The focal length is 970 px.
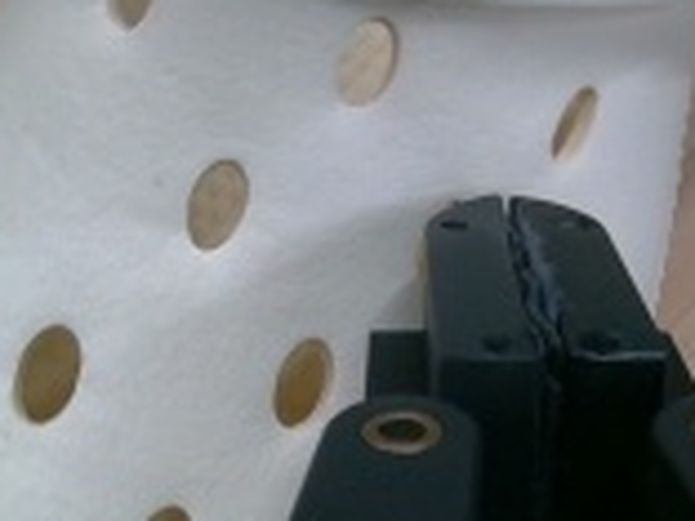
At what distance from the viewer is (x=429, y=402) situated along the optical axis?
0.246 feet

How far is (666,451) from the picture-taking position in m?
0.069

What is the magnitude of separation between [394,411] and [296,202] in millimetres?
38

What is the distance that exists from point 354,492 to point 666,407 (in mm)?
28

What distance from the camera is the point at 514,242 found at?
9.7cm

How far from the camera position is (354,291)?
110mm

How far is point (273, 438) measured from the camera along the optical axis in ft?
0.353

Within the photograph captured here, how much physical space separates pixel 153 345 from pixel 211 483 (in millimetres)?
17

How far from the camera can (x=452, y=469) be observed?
6.8 centimetres

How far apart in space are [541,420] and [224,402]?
41 millimetres

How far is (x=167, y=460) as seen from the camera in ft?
0.356

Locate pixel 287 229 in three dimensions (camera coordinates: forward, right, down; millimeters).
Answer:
(107, -6, -3)

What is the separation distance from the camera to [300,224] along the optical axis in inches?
4.23

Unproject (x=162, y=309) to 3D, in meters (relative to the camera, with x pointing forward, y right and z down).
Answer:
(0.107, -0.020, 0.005)

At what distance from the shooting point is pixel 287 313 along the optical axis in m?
0.107

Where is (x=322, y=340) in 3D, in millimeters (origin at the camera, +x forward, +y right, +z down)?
(108, -3, 9)
